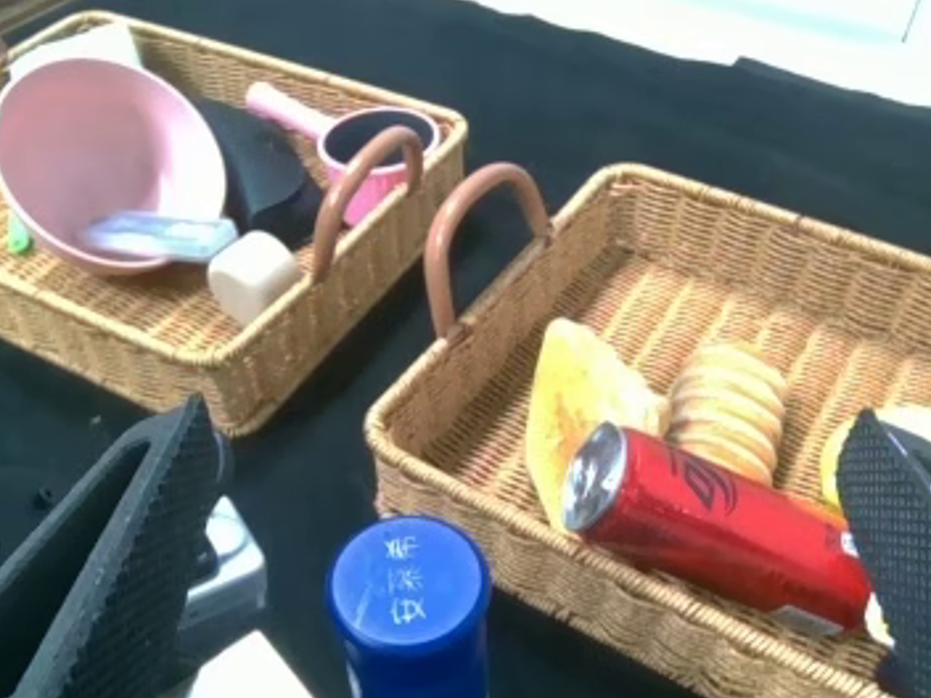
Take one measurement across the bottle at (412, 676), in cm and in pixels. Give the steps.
Real size ≈ 4.5 cm
Opposite edges: (350, 676), (487, 676)
Apparent size = 487 − 350 = 137 px
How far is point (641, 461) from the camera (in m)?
0.368
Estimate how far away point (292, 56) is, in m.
0.811
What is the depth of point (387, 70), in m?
0.794
